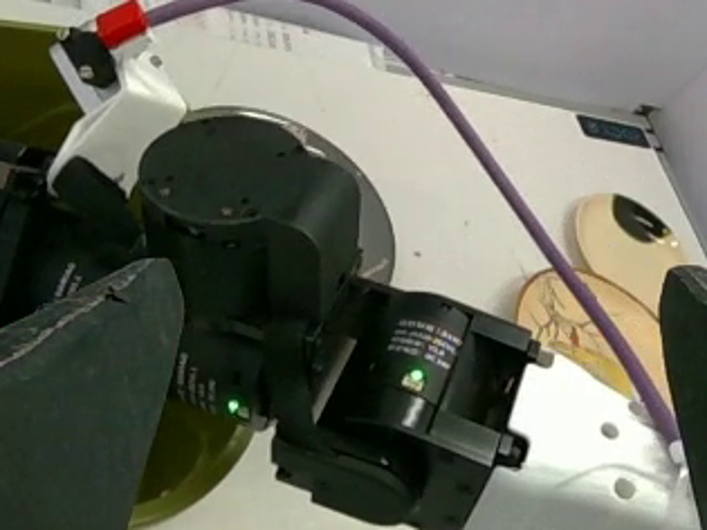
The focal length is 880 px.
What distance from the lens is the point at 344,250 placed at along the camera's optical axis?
1.038 feet

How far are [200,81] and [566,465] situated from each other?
1.770 feet

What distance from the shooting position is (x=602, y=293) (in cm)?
80.8

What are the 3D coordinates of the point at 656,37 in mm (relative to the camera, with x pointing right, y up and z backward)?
(351, 263, -973)

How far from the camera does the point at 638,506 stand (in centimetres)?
31.3

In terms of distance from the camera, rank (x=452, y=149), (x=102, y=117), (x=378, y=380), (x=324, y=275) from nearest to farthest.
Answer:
(x=324, y=275) < (x=378, y=380) < (x=102, y=117) < (x=452, y=149)

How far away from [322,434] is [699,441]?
213mm

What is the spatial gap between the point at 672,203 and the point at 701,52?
197mm

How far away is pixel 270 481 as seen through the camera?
58.9cm

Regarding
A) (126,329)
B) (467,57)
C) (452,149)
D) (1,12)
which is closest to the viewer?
(126,329)

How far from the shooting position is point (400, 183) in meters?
0.797

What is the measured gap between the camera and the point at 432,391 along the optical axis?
1.047 feet

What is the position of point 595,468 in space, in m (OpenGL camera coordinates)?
(0.088, -0.073, -0.317)

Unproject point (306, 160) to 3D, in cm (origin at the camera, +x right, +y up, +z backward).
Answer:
(-1.5, 3.6, -29.9)

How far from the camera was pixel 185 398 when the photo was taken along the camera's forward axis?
34.6 centimetres

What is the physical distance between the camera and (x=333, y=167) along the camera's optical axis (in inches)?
11.78

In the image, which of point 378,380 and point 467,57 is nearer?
point 378,380

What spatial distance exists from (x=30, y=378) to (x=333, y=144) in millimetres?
661

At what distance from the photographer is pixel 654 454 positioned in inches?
12.69

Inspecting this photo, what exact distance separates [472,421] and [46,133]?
341mm

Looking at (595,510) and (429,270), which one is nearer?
(595,510)

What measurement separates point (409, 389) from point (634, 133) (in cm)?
79.6

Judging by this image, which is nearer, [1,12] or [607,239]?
[1,12]
